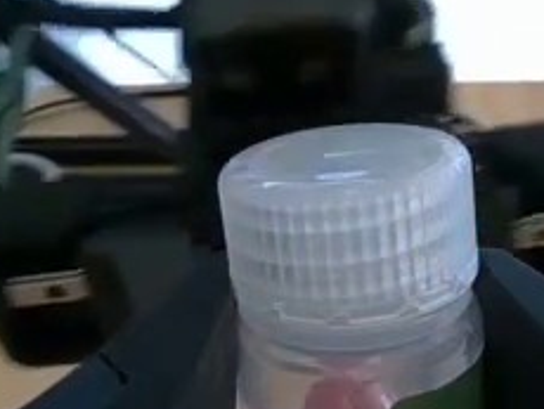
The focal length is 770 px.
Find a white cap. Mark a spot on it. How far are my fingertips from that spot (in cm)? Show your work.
Where the fingertips would meet: pixel (359, 286), depth: about 10.9 cm
White cap: pixel (348, 216), depth: about 8.0 cm
Forward = object depth - fingertip depth = 8.0 - 10.9 = -2.9 cm
Right of the fingertips: about -0.4 cm
Down from the fingertips: about -1.2 cm
Straight-line distance = sqrt(forward^2 + right^2 + down^2) = sqrt((-2.9)^2 + (-0.4)^2 + (-1.2)^2) = 3.2 cm
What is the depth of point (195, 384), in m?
0.072
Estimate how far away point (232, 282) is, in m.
0.091
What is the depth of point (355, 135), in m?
0.102
